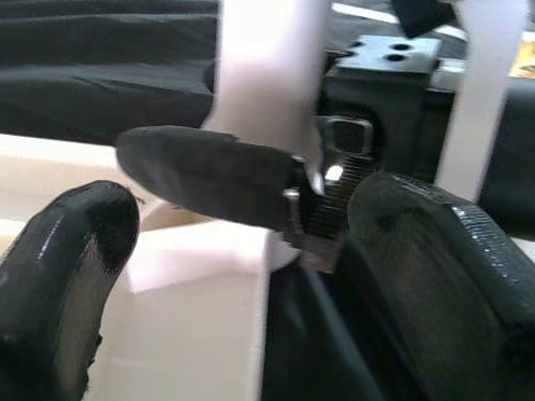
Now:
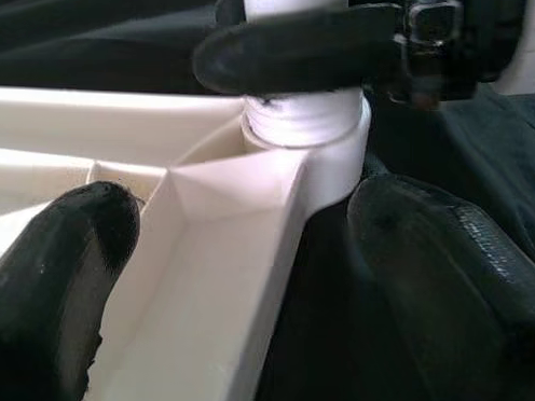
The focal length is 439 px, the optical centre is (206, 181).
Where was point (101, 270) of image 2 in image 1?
on the gripper
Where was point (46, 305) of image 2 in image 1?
on the gripper
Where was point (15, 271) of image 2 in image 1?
on the gripper
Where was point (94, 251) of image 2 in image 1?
on the gripper
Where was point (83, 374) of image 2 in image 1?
on the gripper
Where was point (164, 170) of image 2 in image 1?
hidden
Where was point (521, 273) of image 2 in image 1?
on the gripper
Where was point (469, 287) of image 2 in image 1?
on the gripper
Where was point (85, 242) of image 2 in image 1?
on the gripper
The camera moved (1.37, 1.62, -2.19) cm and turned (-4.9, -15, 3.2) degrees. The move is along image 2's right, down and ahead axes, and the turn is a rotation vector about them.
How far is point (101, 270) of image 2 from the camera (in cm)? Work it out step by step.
Same point in image 1: it moves with the camera, so can't triangulate
Estimated depth ≈ 8.1 cm
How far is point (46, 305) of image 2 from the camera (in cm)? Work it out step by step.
Same point in image 1: it moves with the camera, so can't triangulate
Estimated depth ≈ 6.0 cm
